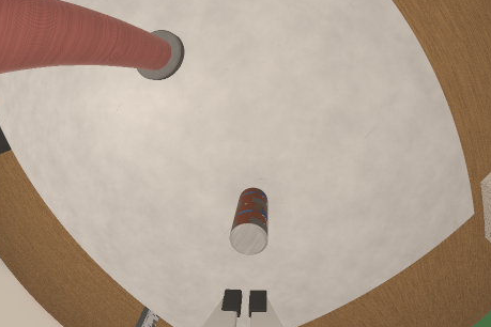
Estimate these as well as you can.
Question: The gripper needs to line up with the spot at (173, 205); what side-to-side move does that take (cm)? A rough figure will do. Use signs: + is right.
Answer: -17

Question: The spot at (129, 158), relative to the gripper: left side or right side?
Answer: left

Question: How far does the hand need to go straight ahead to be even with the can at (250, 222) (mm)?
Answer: 172

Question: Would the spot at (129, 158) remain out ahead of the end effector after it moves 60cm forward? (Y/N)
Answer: N.

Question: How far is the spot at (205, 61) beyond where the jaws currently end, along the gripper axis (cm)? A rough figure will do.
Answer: 30

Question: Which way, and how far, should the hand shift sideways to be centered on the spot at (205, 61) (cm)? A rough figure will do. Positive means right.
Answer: -9

